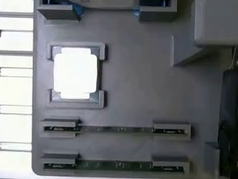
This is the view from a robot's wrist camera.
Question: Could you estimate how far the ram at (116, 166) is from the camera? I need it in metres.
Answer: The ram at (116, 166) sits about 0.312 m away.

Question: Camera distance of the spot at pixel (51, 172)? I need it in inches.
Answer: Roughly 12.4 in from the viewpoint.

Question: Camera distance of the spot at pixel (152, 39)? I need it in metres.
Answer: 0.312 m, roughly.

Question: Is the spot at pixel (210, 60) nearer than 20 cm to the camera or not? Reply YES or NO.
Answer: NO

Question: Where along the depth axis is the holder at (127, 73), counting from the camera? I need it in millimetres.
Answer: Approximately 312 mm.

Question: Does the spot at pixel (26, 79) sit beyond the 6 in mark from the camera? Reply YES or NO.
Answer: YES

